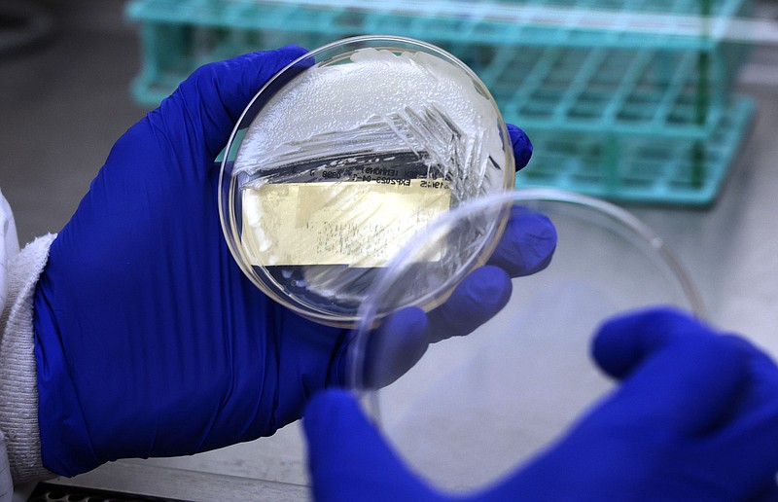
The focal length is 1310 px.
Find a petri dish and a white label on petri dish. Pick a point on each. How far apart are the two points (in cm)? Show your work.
Petri dish: at (509, 349), depth ≈ 33.7 cm
White label on petri dish: at (336, 220), depth ≈ 39.9 cm
Offset in the image plane ≈ 5.8 cm
Depth offset = 39.9 − 33.7 = 6.2 cm
Total distance = √(offset in the image plane² + depth offset²) = √(5.8² + 6.2²) = 8.5 cm
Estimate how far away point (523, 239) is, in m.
0.350
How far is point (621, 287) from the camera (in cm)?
33.8
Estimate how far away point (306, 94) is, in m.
0.414
